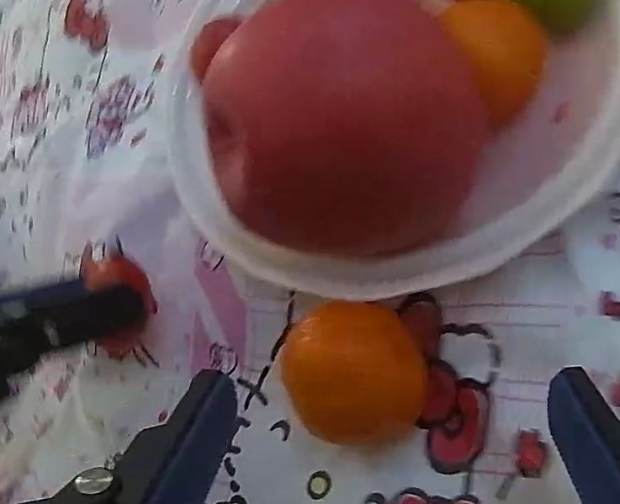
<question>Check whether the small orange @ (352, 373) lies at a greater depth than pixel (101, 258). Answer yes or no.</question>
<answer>No</answer>
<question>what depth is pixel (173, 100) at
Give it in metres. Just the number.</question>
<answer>0.217</answer>
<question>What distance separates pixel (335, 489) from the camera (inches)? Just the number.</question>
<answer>5.9</answer>
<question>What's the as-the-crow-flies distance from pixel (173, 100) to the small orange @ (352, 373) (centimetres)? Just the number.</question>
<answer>14.6</answer>
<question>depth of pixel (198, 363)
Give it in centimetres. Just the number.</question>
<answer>20.4</answer>
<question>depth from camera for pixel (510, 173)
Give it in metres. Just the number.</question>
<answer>0.153</answer>
